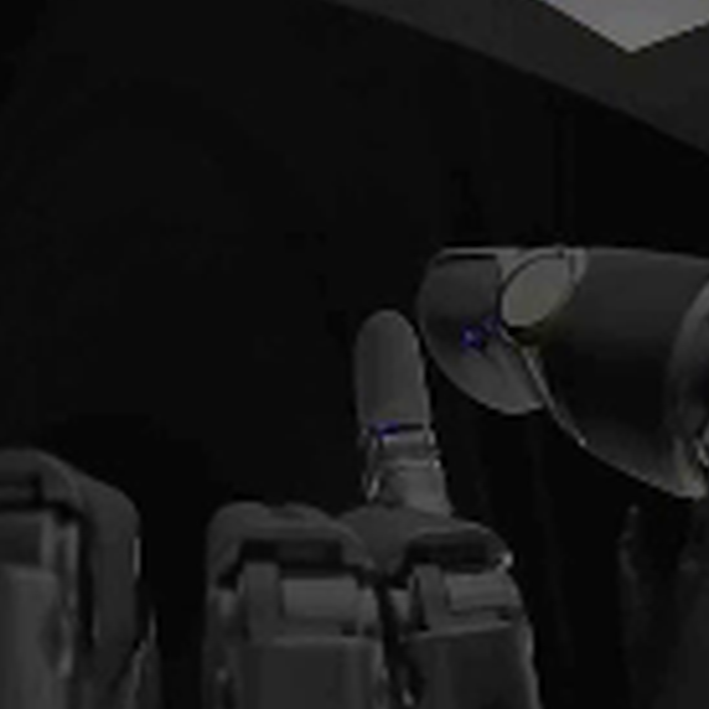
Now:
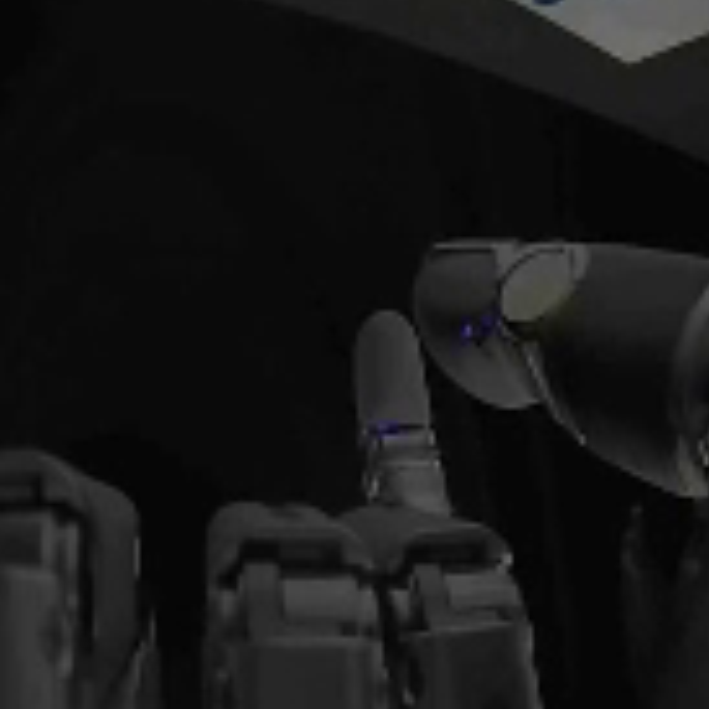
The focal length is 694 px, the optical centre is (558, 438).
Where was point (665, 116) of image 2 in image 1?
[664, 104]
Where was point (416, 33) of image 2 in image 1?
[420, 18]
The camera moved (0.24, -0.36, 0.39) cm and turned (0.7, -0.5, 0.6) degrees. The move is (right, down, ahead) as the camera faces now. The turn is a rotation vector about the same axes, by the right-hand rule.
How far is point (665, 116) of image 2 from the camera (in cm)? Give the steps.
Match in image 1: (664, 104)
Lens distortion: too large to triangulate
Depth ≈ 59.0 cm
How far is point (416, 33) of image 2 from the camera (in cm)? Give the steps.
Match in image 1: (420, 18)
Lens distortion: too large to triangulate
Depth ≈ 36.8 cm
